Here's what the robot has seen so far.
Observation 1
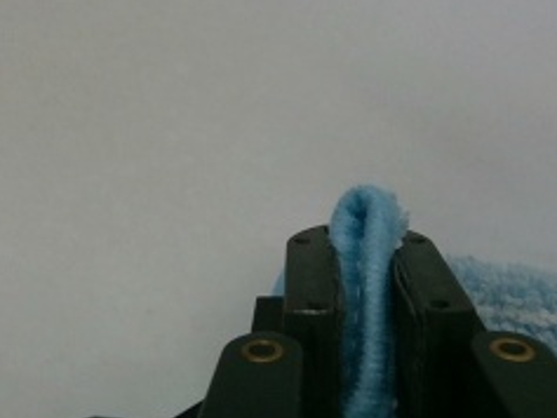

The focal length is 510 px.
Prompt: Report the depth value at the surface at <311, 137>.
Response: 16.1 centimetres

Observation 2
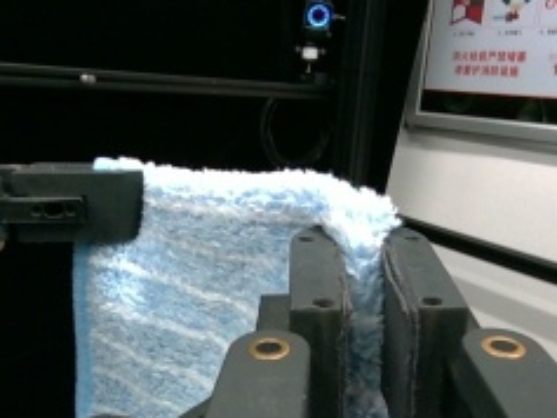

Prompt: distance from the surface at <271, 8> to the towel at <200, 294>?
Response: 127.2 centimetres

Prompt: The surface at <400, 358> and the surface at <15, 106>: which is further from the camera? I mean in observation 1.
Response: the surface at <15, 106>

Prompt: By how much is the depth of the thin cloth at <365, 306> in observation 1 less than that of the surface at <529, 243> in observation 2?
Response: 123.6 centimetres

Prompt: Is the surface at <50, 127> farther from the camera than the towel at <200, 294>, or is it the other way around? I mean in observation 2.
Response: the surface at <50, 127>

